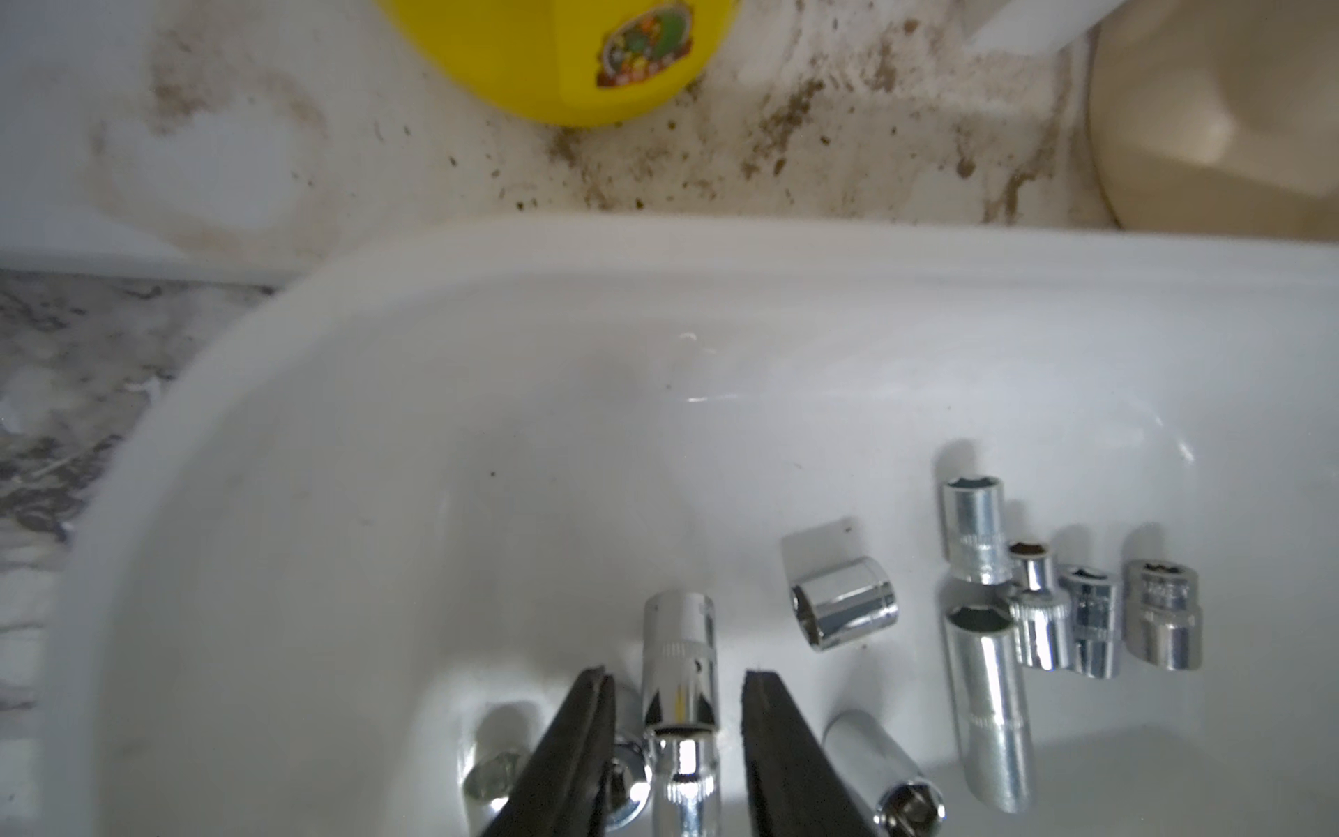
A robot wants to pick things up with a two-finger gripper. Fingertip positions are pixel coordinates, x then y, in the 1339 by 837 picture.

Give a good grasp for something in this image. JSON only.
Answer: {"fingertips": [[756, 609], [919, 591]]}

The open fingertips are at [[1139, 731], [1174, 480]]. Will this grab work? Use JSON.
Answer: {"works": true}

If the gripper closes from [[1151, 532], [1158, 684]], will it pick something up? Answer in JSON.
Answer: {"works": true}

